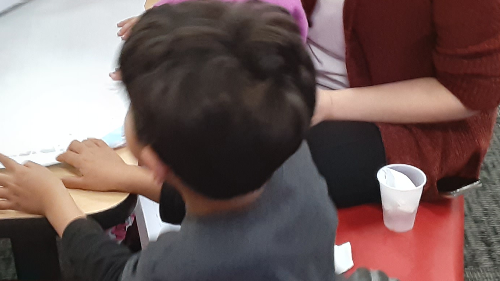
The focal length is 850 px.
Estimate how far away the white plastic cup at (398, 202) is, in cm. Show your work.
Edges: (401, 163), (401, 232)
Real span ≈ 10.7 cm
Span in pixels = 232 - 163 = 69 px
Distance from the camera = focal length * real span / span in pixels = 850 * 10.7 / 69 = 131.8 cm
